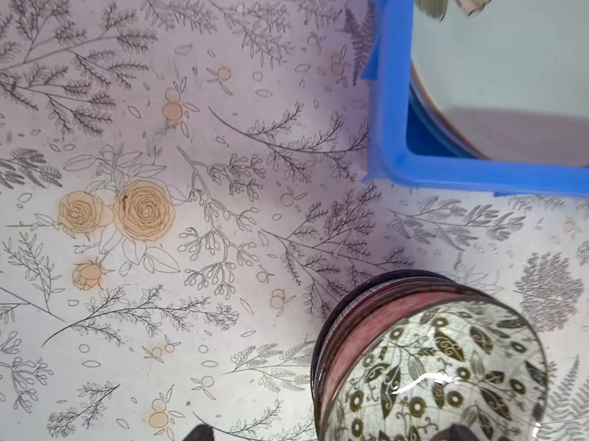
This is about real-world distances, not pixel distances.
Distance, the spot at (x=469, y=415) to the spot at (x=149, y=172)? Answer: Approximately 25 cm.
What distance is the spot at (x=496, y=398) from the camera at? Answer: Approximately 17 cm.
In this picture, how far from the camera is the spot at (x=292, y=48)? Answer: Approximately 25 cm.
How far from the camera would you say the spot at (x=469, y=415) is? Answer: Approximately 19 cm.
